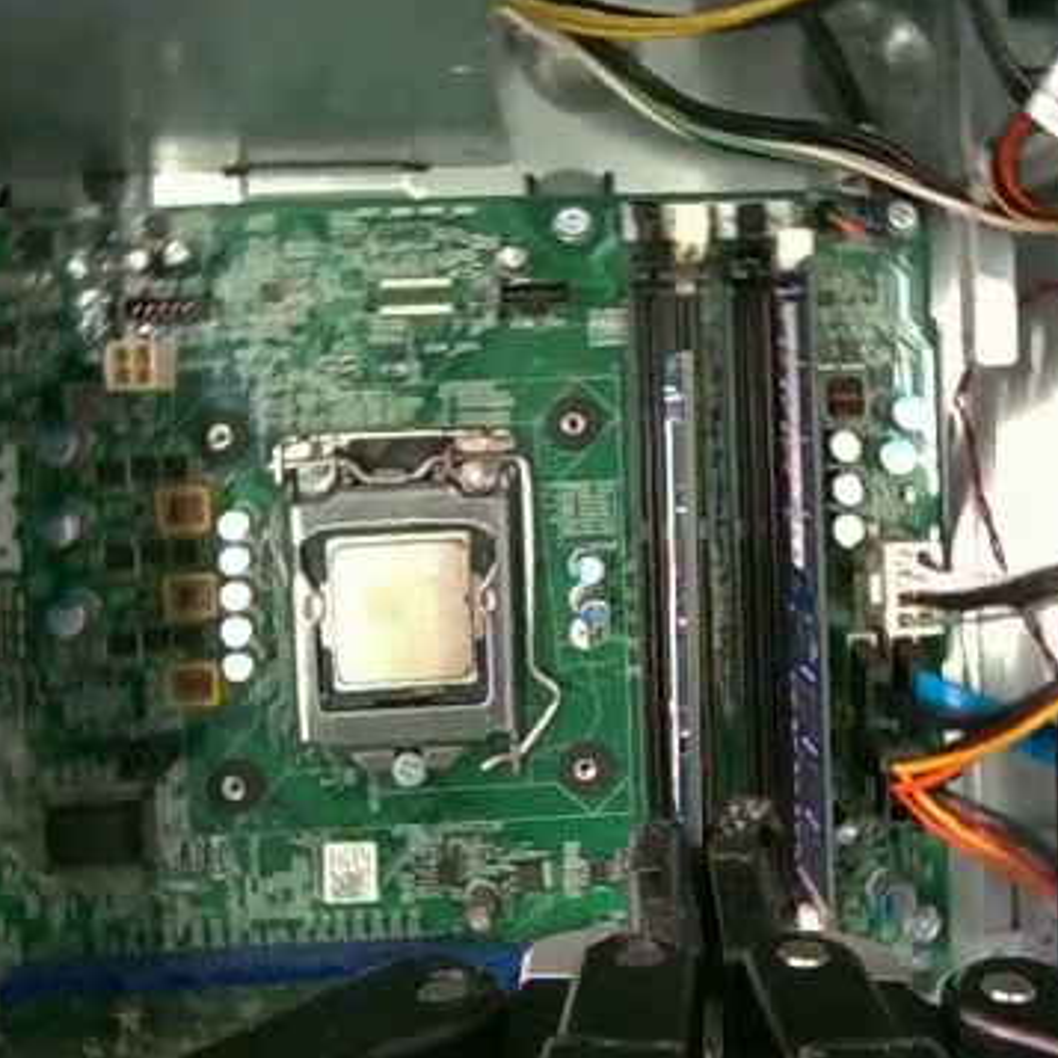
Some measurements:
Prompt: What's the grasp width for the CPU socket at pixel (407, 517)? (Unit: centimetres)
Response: 4.6

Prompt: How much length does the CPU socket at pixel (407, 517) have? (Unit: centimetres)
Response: 6.7

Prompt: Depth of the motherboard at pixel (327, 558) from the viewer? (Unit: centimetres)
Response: 24.7

